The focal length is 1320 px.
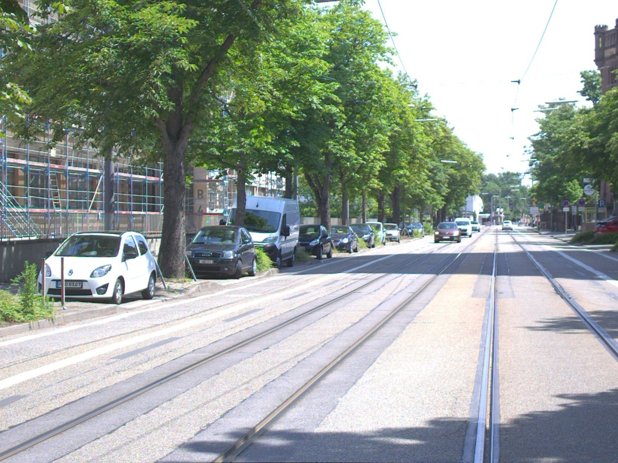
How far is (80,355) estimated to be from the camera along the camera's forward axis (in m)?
15.4

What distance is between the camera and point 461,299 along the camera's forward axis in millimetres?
25576

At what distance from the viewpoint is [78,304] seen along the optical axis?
24.5 meters

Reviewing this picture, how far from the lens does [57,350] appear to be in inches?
632

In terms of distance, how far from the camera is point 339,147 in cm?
5896

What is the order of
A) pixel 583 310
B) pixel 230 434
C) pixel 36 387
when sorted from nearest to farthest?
pixel 230 434, pixel 36 387, pixel 583 310

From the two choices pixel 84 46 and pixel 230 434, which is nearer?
pixel 230 434

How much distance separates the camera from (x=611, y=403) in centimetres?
1118

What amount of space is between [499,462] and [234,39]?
27.9 meters

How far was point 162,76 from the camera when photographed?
2722 centimetres

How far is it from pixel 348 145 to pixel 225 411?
48678mm

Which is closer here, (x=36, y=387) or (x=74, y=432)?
(x=74, y=432)

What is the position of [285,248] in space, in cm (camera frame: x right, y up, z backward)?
(-79, -56, -4428)

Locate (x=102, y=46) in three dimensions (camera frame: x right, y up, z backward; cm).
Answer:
(-450, 399, -2870)

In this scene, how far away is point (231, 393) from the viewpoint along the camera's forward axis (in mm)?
11714

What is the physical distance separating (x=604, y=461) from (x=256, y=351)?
7.60 m

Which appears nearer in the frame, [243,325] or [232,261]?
[243,325]

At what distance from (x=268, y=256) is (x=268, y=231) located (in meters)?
2.62

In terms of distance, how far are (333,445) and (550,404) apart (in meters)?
2.73

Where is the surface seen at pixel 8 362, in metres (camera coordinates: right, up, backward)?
(-3.39, -1.47, -14.90)

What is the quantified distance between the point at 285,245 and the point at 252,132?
4470 mm

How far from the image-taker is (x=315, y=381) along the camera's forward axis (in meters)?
12.5

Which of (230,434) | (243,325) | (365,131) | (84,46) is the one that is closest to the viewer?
(230,434)
